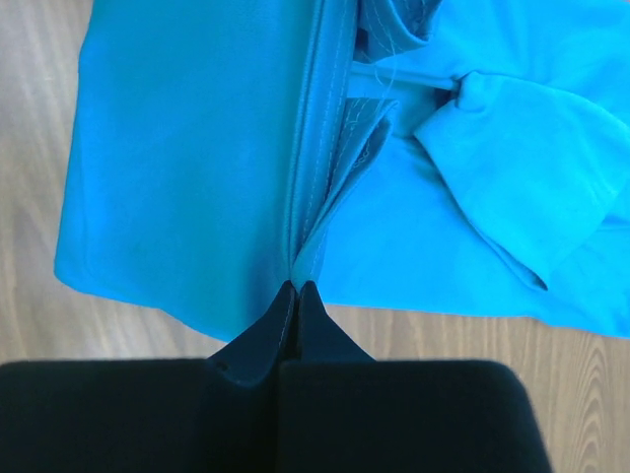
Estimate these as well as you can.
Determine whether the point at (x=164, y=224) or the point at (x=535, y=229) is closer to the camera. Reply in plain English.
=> In the comparison between the point at (x=164, y=224) and the point at (x=535, y=229), the closer to the camera is the point at (x=164, y=224).
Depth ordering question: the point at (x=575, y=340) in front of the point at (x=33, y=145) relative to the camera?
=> no
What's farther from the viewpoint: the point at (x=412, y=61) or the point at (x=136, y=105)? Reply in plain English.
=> In terms of distance to the camera, between the point at (x=412, y=61) and the point at (x=136, y=105) the larger belongs to the point at (x=412, y=61).
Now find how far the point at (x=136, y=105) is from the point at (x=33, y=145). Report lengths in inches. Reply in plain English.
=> Going straight from the point at (x=33, y=145) to the point at (x=136, y=105) covers 2.5 in.
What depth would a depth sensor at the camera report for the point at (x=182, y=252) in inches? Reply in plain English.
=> Relative to the camera, the point at (x=182, y=252) sits at a depth of 8.5 in.
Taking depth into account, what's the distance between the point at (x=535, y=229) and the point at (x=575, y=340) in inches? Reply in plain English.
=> A string stretched from the point at (x=535, y=229) to the point at (x=575, y=340) would measure 4.3 in.
